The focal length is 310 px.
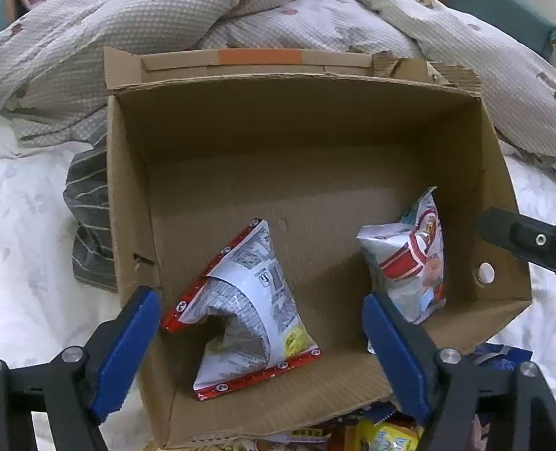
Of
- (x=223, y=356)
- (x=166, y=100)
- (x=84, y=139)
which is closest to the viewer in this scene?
(x=166, y=100)

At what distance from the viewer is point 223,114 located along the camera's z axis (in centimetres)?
18.2

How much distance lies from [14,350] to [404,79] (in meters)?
0.486

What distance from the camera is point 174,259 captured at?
0.221 meters

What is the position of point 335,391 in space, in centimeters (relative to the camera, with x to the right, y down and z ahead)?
(3.4, 9.6, 15.7)

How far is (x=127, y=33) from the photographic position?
268mm

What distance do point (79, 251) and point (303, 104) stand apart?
22.1 cm

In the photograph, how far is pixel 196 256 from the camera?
22.5cm

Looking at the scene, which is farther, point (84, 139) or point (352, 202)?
point (84, 139)

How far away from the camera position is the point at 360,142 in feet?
0.898

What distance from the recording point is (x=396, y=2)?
404 millimetres

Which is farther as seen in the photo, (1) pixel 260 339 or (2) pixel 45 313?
(2) pixel 45 313

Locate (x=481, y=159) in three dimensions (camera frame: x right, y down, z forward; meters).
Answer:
(0.180, -0.055, 0.222)

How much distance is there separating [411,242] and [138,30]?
1.143 ft

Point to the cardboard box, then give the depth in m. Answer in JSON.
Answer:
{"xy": [308, 152], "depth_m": 0.266}

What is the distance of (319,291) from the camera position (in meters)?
0.241

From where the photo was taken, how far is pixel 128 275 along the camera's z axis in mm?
129

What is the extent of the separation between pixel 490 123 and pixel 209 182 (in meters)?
0.244
